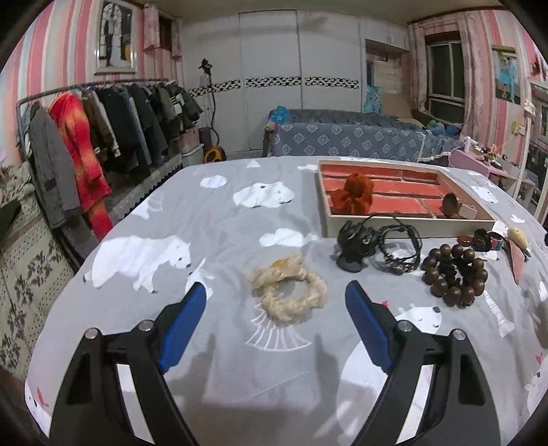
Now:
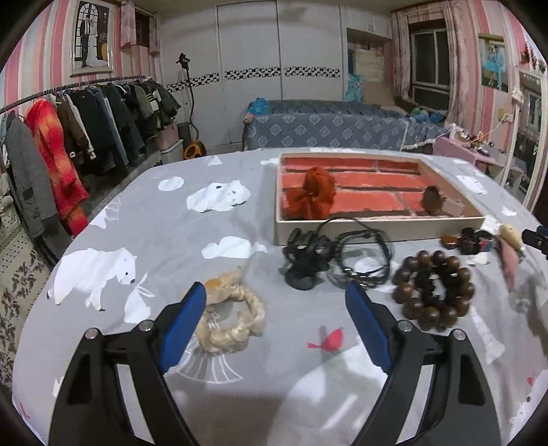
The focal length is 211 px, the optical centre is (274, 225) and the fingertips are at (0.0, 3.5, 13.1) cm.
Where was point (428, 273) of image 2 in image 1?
[450, 262]
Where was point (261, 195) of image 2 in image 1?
[304, 195]
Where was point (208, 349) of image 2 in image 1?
[276, 321]
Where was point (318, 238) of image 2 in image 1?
[365, 229]
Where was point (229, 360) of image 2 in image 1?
[298, 329]
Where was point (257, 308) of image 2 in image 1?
[319, 286]
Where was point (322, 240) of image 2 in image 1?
[369, 230]
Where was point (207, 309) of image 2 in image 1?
[273, 286]
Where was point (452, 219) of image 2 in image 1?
[467, 221]
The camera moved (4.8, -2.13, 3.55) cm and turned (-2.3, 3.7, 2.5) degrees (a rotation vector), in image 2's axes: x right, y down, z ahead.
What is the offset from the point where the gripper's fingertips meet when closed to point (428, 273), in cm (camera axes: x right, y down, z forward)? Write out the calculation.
In image 1: (450, 262)
Lens distortion: too large to triangulate
Depth ~ 17.2 cm
Right of the camera ~ 16.0 cm
Down from the camera ~ 5.0 cm
From the fingertips = (right, down, depth) - fingertips = (16.0, 5.0, 17.2) - (0.0, 3.5, 13.1) = (16.0, 1.5, 4.1) cm
If I closed now, would that point be between the fingertips? no
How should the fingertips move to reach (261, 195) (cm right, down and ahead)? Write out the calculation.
In image 1: (304, 195)
Lens distortion: small
With the camera's turn undone = (304, 195) rotated by (2.3, -3.7, -2.5) degrees = (289, 186)
Shift in x = 289 - 261 = 28 px
Pixels from centre = 289 - 274 = 15 px
Depth = (focal length * move right - pixels from centre * move ahead) / shift = (211 * 4.8 - 15 * 3.55) / 28 = (1012.8 - 53.25) / 28 = 959.55 / 28 = 34.3 cm
Right of the camera ~ -2.2 cm
Down from the camera ~ -5.0 cm
From the fingertips = (right, down, depth) - fingertips = (-2.2, -5.0, 34.3) - (0.0, 3.5, 13.1) = (-2.2, -8.5, 21.2) cm
If I closed now, would that point be between the fingertips? no
